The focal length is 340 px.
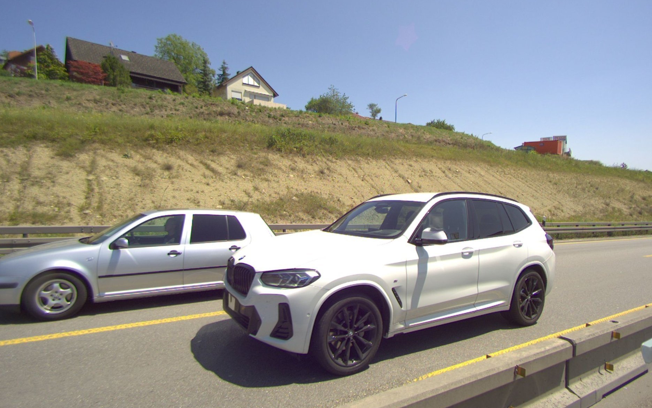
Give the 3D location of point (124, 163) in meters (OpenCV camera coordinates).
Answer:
(-8.38, -1.60, 14.29)

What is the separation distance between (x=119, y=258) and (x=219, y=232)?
1544 mm

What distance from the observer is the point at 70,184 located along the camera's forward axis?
12.3 m

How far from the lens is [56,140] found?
1400 centimetres

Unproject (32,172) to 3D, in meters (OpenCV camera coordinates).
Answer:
(-10.41, -1.06, 12.18)

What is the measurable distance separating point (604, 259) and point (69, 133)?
2028 centimetres

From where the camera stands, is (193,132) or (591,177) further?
(591,177)

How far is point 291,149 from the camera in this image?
67.9 ft

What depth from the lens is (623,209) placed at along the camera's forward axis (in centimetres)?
3470

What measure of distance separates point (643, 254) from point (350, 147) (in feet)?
53.6

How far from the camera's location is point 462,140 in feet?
153

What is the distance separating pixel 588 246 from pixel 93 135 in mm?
21540

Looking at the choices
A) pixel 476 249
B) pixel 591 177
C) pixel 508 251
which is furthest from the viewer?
pixel 591 177

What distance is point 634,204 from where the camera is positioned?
38.5 meters

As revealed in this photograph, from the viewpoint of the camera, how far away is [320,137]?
23449 millimetres

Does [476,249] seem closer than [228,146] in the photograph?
Yes

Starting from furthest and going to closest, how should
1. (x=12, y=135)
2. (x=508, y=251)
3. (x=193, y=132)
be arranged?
(x=193, y=132) > (x=12, y=135) > (x=508, y=251)

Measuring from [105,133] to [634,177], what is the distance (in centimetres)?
6945

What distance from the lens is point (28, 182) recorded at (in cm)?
1173

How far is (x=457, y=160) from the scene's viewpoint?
99.9 ft

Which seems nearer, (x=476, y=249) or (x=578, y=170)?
(x=476, y=249)

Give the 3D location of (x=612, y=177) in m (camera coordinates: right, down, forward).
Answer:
(40.23, -3.60, 48.21)

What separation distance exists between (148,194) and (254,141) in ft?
25.6
